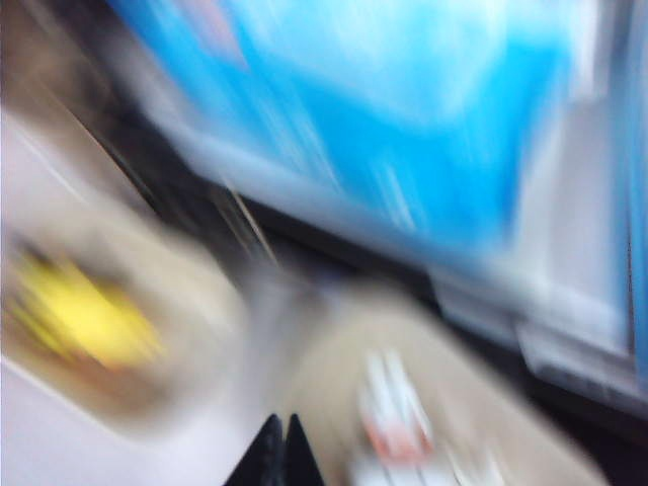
Seen from the camera, the surface at [71, 226] lies further off than the surface at [208, 210] by about 9 cm.
Of the surface at [14, 132] and the surface at [194, 284], the shallower in depth is the surface at [194, 284].
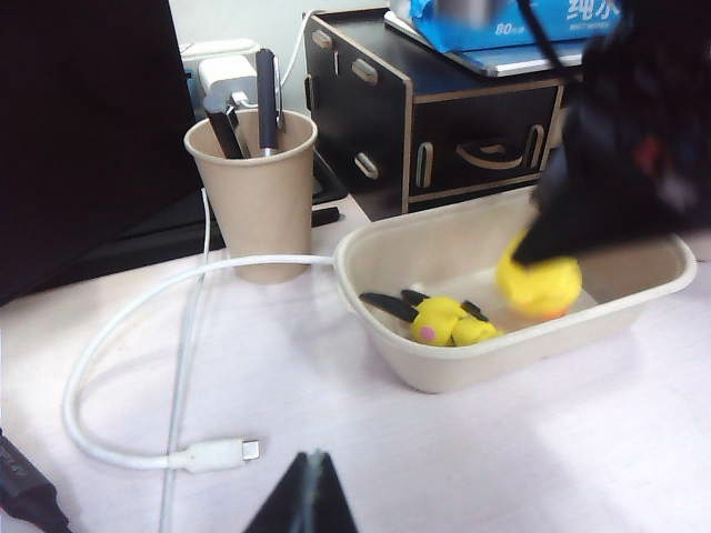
Seen from the camera, the surface at [637, 318] lies further off than the surface at [616, 154] by about 11 cm.
Of the surface at [627, 396] and the surface at [562, 238], the shallower in depth is the surface at [562, 238].
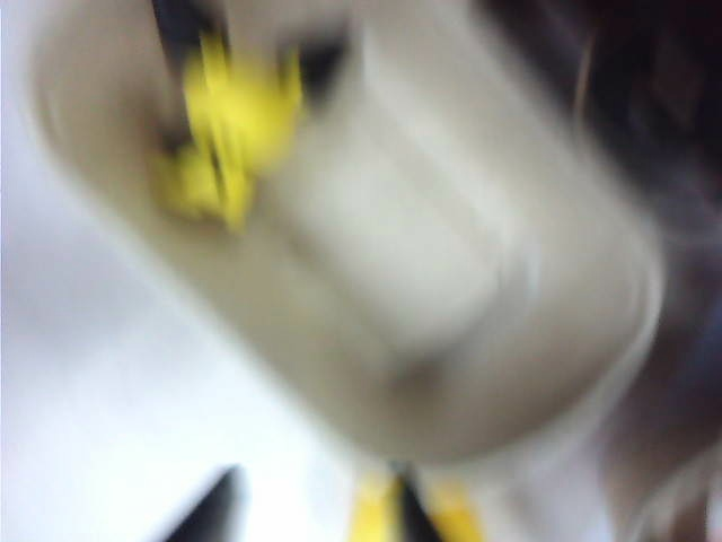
Seen from the camera, the surface at [251, 478] lies further off than the surface at [85, 51] by about 3 cm.
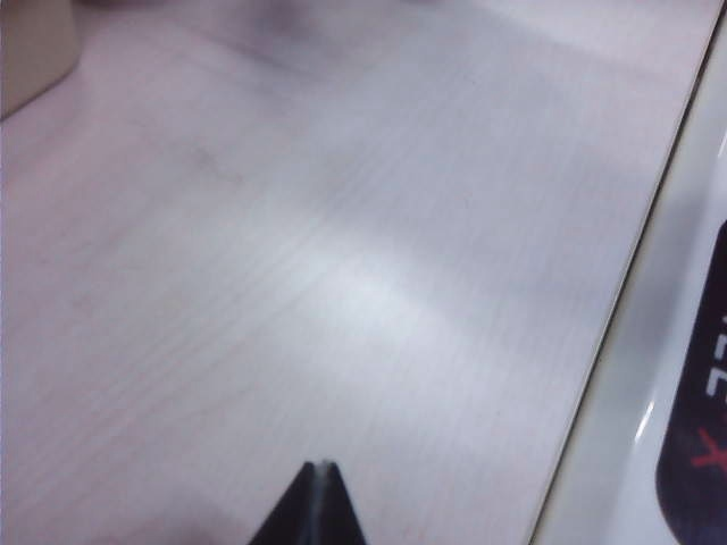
Seen from the camera, the surface at [168, 285] lies further off than the surface at [544, 500] by about 3 cm.
